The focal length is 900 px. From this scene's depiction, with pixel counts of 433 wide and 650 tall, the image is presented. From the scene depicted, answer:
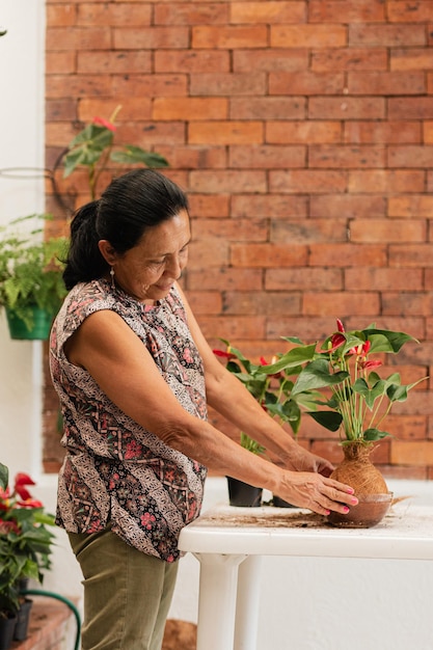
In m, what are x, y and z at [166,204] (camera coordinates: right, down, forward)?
(-0.10, -0.24, 1.77)

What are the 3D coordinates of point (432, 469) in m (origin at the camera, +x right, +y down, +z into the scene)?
(0.79, 0.53, 3.29)

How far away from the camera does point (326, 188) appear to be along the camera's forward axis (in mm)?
3352

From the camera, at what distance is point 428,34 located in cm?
333

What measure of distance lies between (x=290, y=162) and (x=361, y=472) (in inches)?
71.9

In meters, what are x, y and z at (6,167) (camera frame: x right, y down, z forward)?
(-0.79, -0.59, 3.37)

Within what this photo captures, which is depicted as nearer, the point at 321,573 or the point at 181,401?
the point at 181,401

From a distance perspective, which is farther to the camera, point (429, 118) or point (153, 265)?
point (429, 118)

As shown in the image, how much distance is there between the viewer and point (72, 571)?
3.28 meters

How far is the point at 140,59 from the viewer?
3404mm

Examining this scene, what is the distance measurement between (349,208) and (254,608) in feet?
5.57

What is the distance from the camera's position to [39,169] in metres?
3.40

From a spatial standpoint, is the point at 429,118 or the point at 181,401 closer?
the point at 181,401

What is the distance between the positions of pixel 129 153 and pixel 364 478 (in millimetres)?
1848

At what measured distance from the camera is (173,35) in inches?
134

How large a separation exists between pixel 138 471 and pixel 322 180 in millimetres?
1879

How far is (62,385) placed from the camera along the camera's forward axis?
5.87 ft

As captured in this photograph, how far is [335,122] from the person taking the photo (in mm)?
3352

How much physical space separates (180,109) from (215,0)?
43 centimetres

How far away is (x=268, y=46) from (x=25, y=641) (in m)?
2.25

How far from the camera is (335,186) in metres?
3.35
